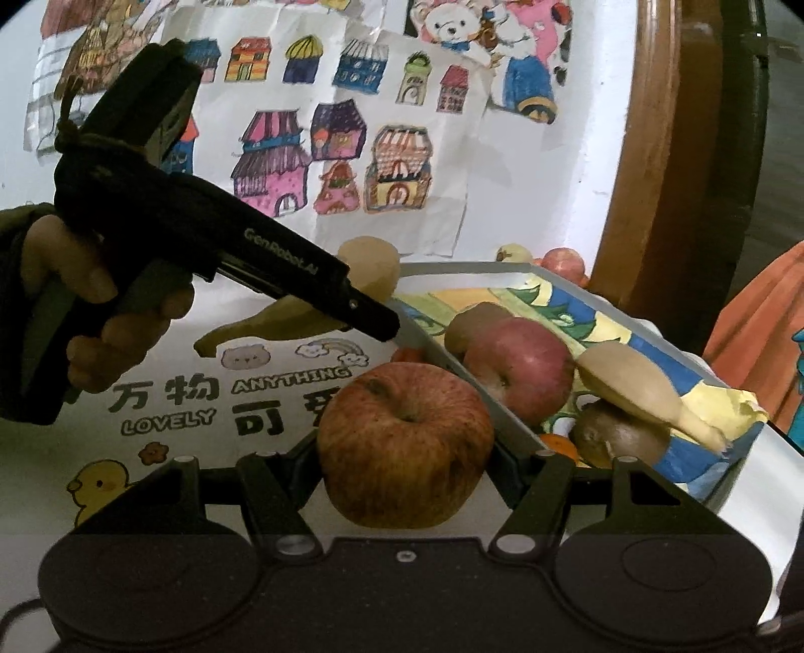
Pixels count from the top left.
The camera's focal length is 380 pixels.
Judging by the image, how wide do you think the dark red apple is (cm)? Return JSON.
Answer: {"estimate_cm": 4.5}
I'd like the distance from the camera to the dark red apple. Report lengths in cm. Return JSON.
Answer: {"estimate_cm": 20.3}
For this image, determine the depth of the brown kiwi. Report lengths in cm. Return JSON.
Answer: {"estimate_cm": 17.9}
